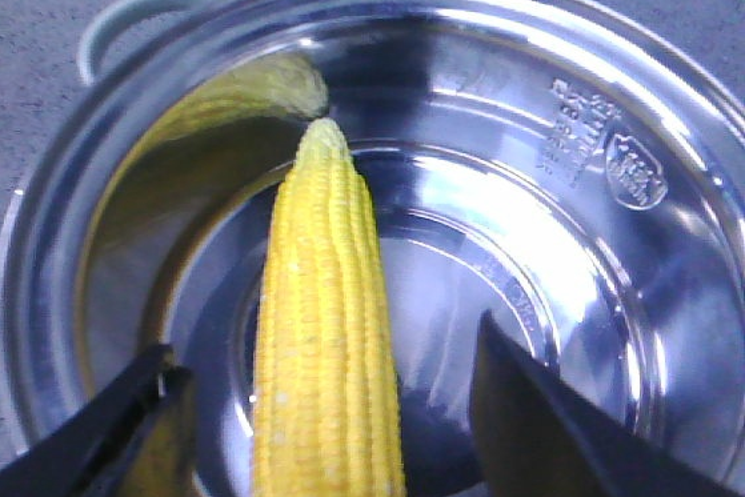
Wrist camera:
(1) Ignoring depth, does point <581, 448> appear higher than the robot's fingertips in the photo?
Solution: no
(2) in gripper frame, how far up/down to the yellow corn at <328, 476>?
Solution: down 6.9 centimetres
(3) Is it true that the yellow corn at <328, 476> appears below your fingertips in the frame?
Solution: yes
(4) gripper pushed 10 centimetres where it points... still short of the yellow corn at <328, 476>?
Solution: no
